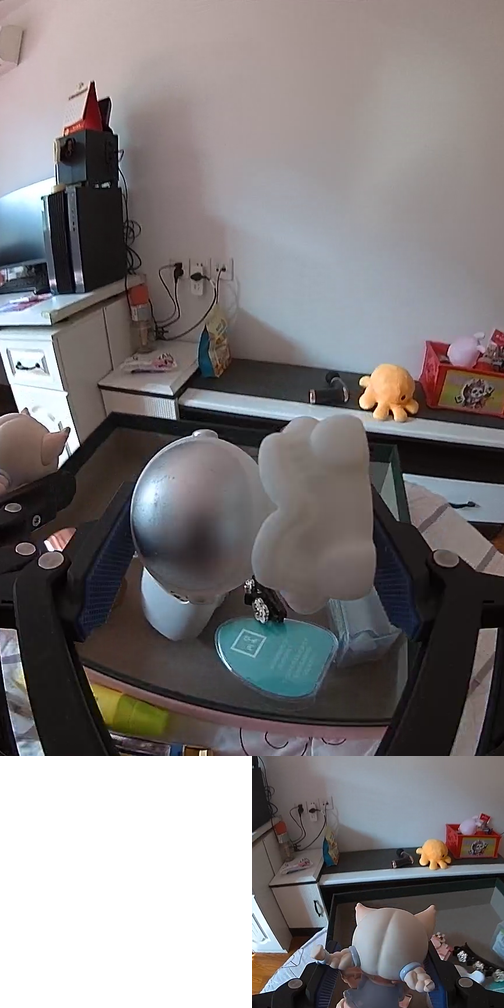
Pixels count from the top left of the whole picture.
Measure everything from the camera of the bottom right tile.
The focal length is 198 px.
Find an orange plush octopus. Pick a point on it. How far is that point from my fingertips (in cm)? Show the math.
Where the fingertips would meet: pixel (377, 945), depth ~ 13.1 cm
Orange plush octopus: pixel (433, 853), depth ~ 104.5 cm
Ahead = object depth - fingertip depth = 104.5 - 13.1 = 91.4 cm
Right of the fingertips ~ 30.2 cm
Down from the fingertips ~ -26.0 cm
Straight-line distance = sqrt(ahead**2 + right**2 + down**2) = sqrt(91.4**2 + 30.2**2 + (-26.0)**2) = 99.7 cm
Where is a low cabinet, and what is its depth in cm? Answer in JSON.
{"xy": [414, 869], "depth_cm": 105.9}
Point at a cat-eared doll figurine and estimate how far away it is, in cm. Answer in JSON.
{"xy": [382, 956], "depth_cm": 8.5}
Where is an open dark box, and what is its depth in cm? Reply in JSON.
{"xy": [414, 895], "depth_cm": 30.5}
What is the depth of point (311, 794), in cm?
108.1
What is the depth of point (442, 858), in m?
1.073
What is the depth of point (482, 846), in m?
1.102
